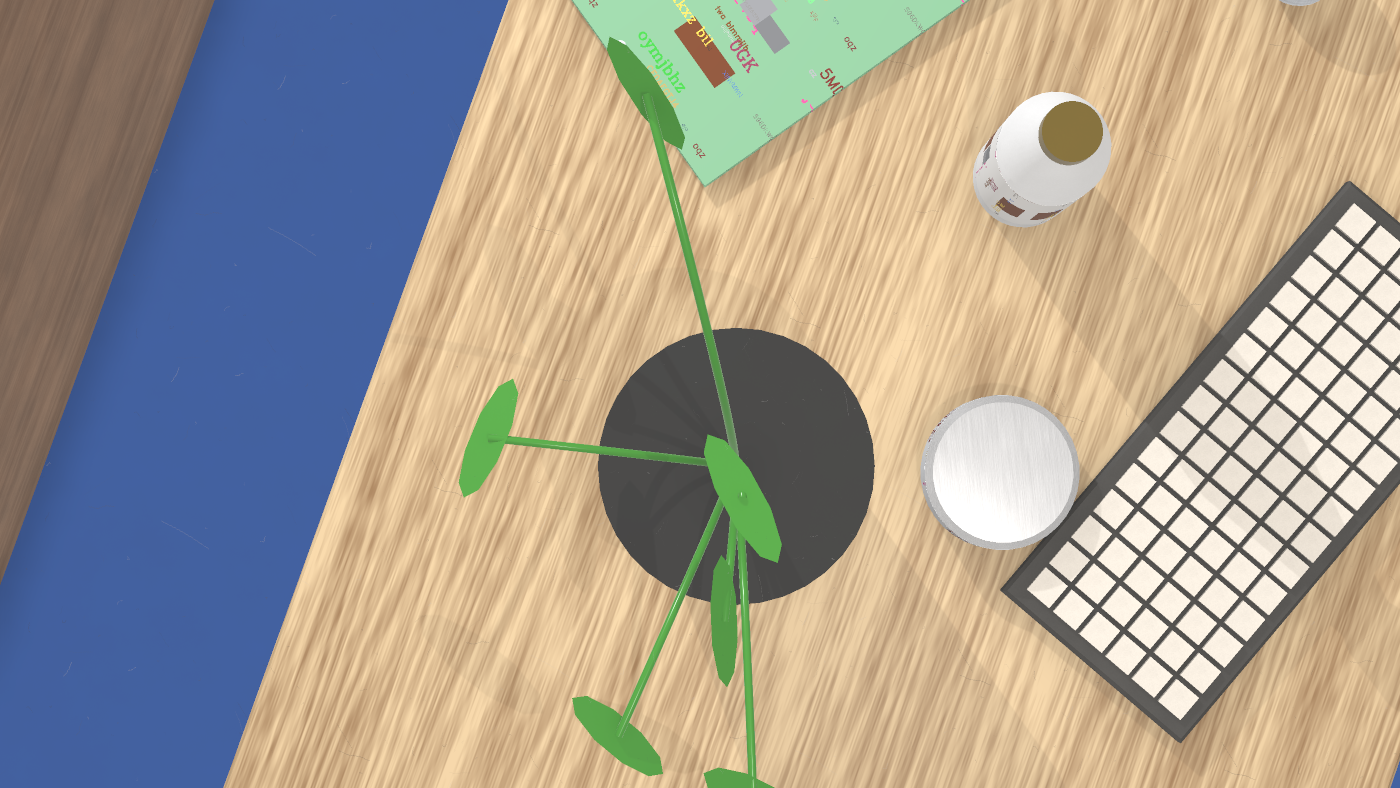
Relative to the camera, the bottle @ (1042, 159) sits at a depth of 1.21 m.
Behind the keyboard @ (1237, 478), at a greater camera distance, sits the point at (160, 639), by 0.70 m.
In camera coordinates, the can @ (1000, 472) has a depth of 1.33 m.
Seen from the camera, the point at (651, 421) lies at a depth of 1.24 m.
From the viewpoint of this photo, the point at (1112, 606) is 1.34 m away.
The distance of the keyboard @ (1237, 478) from the can @ (1000, 472) is about 0.13 m.
